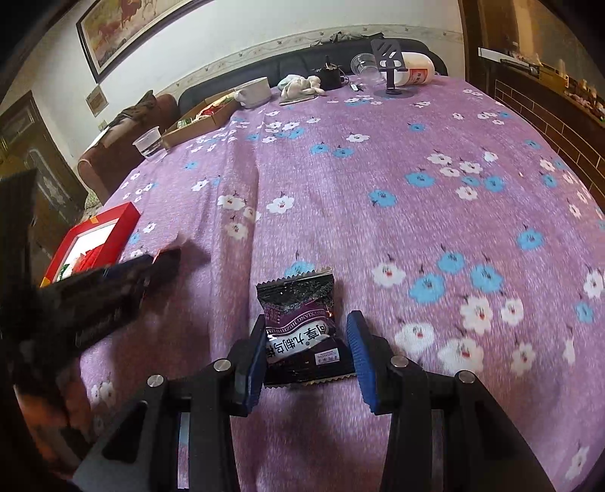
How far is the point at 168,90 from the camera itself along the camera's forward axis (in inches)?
51.07

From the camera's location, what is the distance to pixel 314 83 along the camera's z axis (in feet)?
1.335

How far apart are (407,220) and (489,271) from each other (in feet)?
0.238

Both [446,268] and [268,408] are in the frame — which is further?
[446,268]

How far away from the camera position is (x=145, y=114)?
103.9 cm

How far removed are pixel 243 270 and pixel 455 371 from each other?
15.1 cm

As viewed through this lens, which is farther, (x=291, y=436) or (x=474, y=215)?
(x=474, y=215)

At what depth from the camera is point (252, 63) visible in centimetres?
112.9

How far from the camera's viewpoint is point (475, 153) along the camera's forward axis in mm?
192

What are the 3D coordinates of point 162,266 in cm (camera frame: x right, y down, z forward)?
(-11.4, 0.5, 15.6)

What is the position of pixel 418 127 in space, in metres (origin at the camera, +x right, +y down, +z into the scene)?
(0.147, -0.177, 0.248)

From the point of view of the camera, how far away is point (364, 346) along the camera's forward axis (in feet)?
0.280

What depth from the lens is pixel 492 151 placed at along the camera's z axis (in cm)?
18.5

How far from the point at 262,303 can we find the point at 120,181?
1539 mm

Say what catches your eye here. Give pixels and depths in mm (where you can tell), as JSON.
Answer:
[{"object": "white cup", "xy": [255, 92], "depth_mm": 437}, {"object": "clear plastic cup", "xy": [149, 143]}]

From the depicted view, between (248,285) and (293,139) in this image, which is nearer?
(248,285)

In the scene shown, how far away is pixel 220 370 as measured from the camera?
70mm

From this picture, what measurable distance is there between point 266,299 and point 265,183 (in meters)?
0.151
